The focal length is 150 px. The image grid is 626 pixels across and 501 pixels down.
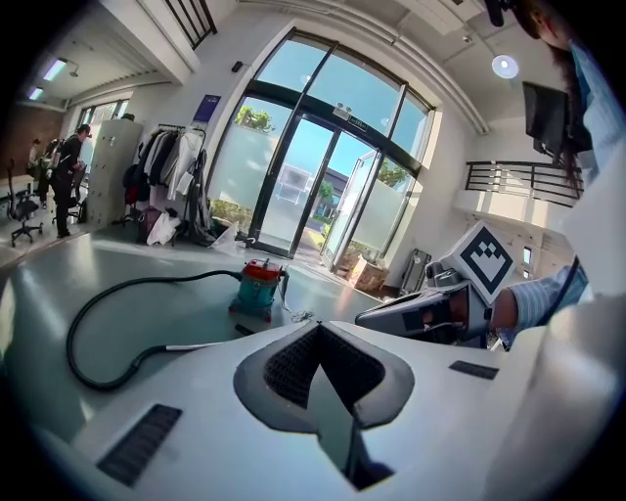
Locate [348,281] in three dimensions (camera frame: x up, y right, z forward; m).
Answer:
(-0.571, 0.609, 2.701)

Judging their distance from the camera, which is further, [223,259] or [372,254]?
[372,254]

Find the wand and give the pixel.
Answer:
[201, 345]

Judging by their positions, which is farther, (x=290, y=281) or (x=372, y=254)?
(x=372, y=254)

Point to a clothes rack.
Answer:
[176,180]

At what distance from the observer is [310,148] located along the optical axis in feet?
6.925

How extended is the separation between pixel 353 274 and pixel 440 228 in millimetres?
2294

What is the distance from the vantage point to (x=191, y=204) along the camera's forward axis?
1.535m

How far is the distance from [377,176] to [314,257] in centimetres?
207.5

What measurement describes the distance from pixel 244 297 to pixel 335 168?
2516 millimetres

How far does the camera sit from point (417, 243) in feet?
8.872

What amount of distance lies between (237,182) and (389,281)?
3.394m

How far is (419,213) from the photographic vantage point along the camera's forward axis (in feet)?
8.214

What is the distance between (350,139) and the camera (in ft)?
7.413

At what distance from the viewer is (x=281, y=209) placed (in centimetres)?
235.1

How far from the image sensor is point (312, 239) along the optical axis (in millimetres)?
3149

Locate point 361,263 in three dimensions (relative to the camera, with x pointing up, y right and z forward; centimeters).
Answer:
(-22.5, 79.1, 251.6)

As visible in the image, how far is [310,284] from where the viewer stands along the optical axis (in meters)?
2.045

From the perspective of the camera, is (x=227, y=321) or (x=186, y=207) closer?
(x=227, y=321)

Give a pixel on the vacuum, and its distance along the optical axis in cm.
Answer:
(259, 287), 104.5 cm
